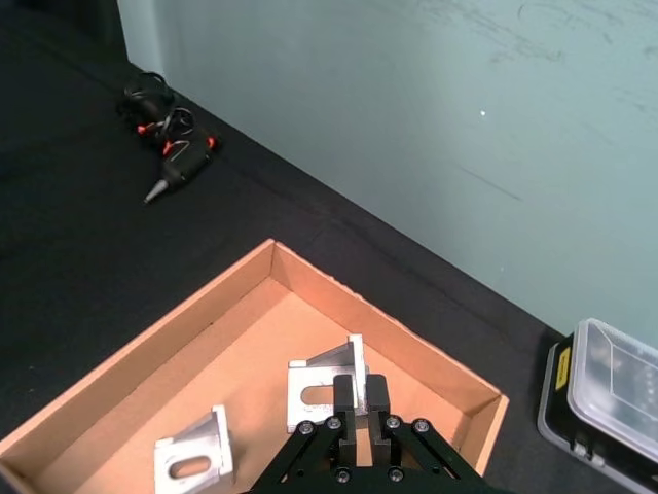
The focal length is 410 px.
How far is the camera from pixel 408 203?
28.52 inches

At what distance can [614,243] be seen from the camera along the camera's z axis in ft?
1.797

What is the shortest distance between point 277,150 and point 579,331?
0.689 meters

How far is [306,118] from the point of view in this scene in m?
0.770

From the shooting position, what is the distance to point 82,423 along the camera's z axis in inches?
8.74

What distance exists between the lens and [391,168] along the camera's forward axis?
710 mm

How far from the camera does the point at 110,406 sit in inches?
9.27

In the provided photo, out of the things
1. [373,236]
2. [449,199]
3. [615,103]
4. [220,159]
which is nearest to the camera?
[373,236]

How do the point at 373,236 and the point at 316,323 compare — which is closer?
the point at 316,323

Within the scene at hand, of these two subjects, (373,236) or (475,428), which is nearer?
(475,428)

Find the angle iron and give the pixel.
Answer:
(327, 373)

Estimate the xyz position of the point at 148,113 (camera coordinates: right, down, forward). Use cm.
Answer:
(-18.1, -13.5, 40.5)

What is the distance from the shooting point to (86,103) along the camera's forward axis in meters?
0.452

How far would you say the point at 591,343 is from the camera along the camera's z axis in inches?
11.64

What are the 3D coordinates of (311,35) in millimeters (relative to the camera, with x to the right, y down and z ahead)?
(-29, -355, 674)

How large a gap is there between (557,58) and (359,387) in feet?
1.665

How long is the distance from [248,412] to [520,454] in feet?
0.621

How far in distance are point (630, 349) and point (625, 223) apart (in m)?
0.304
